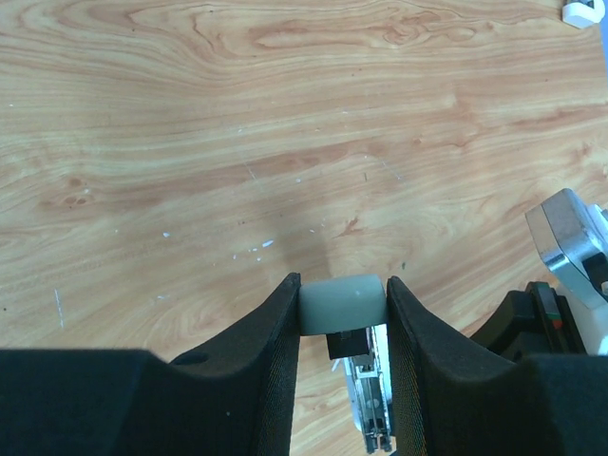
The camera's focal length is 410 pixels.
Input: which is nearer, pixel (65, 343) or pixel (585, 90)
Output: pixel (65, 343)
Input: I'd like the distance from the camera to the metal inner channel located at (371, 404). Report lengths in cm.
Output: 23.4
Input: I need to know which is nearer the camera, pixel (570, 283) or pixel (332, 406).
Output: pixel (570, 283)
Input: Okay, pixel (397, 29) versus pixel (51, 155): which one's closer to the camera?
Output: pixel (51, 155)
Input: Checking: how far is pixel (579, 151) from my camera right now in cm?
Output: 51.5
